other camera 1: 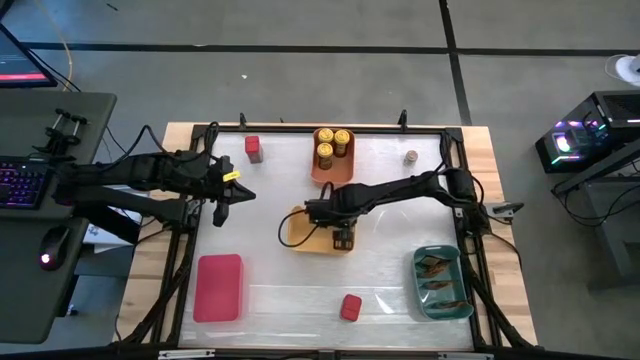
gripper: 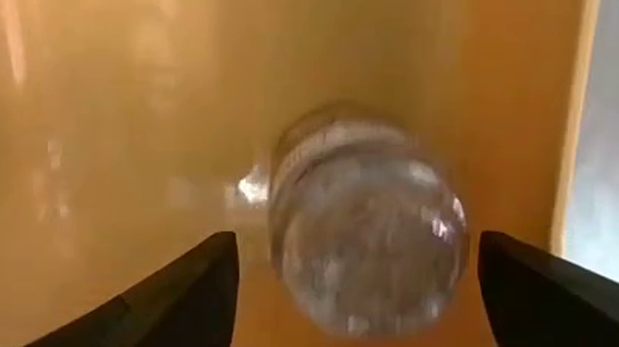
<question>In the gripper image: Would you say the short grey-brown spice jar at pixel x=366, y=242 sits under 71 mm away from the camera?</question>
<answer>No.</answer>
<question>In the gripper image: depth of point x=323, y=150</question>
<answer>Around 106 mm.</answer>
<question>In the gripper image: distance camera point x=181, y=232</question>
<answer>Around 149 mm.</answer>
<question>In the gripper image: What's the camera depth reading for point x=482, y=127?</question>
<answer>Around 123 mm.</answer>
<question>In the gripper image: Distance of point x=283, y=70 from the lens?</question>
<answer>Around 138 mm.</answer>
